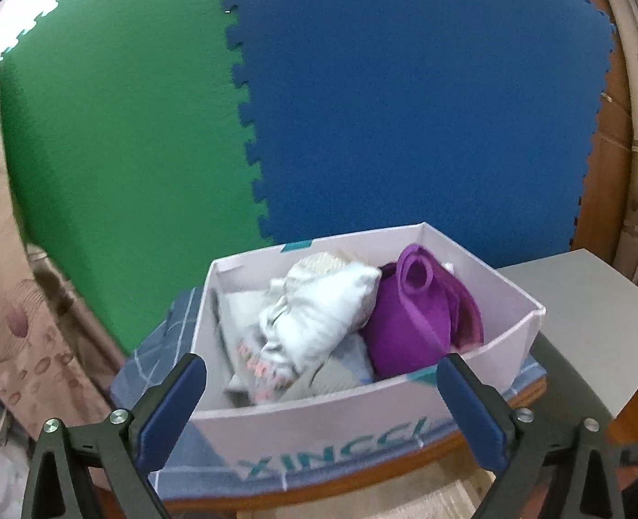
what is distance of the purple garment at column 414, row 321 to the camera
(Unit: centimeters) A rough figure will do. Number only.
20
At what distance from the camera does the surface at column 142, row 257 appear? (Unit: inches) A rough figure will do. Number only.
20
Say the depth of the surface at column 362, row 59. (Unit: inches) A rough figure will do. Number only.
16
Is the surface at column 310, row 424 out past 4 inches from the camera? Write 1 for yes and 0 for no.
1
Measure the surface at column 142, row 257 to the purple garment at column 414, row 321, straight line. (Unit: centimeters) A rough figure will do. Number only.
56
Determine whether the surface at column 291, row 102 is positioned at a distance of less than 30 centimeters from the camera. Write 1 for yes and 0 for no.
0
